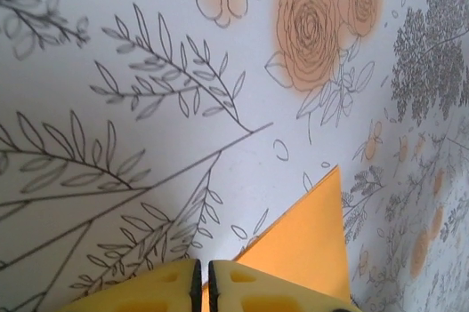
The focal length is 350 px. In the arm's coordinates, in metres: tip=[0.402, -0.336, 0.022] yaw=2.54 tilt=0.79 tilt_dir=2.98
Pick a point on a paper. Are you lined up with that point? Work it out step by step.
Paper: at (305, 232)
Where the gripper would land if lowered straight down: (194, 269)
Gap right in the image ≈ 0.059 m
Gap up in the image ≈ -0.006 m (as if seen from straight overhead; perspective puts the point's pixel above the landing spot)
Image right, in the arm's axes = (cos(yaw), sin(yaw)) = (cos(2.54), sin(2.54)) = (-0.824, 0.566)
Image up, in the arm's axes = (-sin(yaw), cos(yaw)) = (-0.566, -0.824)
Move = gap right × image right + gap up × image up = 0.059 × (-0.824, 0.566) + (-0.006) × (-0.566, -0.824) = (-0.045, 0.038) m
Target = tip + move = (0.402, -0.336) + (-0.045, 0.038) = (0.357, -0.298) m
Length of the move = √((-0.045)² + 0.038²) = 0.059 m
Lined up (within 0.02 m)? 0.059 ≥ 0.02, so no
